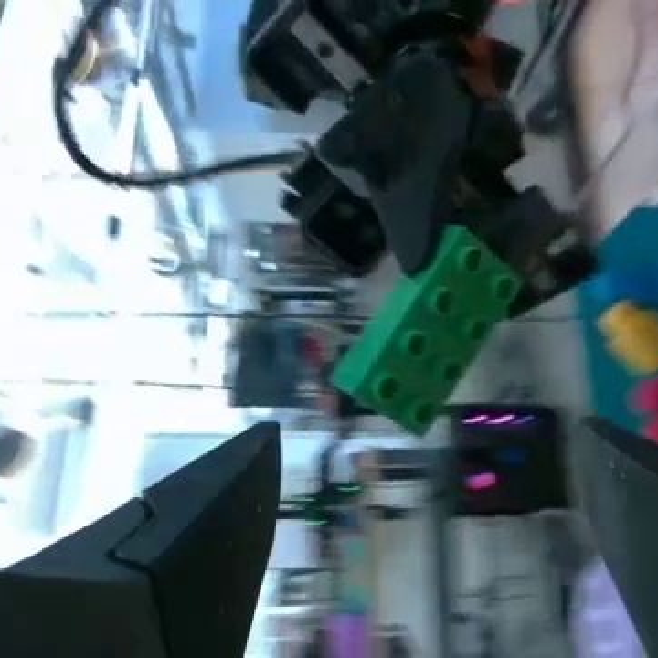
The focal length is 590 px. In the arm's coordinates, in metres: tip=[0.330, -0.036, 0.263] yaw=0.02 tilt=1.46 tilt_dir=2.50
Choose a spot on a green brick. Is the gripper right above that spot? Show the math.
Green brick: pixel (413, 350)
Going straight down, the gripper lands: right of the picture
Offset right in the picture: about -0.066 m
Offset up in the picture: about 0.036 m
Picture right, in the arm's axes = (cos(yaw), sin(yaw)) = (cos(0.02), sin(0.02)) = (1.000, 0.020)
Picture up, in the arm's axes = (-sin(yaw), cos(yaw)) = (-0.020, 1.000)
Move = offset right * picture right + offset up * picture up = -0.066 * (1.000, 0.020) + 0.036 * (-0.020, 1.000) = (-0.067, 0.035) m
New position = tip + move = (0.330, -0.036) + (-0.067, 0.035) = (0.263, -0.001) m
Length of the move = sqrt((-0.067)^2 + 0.035^2) = 0.076 m
Lined up (within 0.02 m)? 0.076 >= 0.02, so no
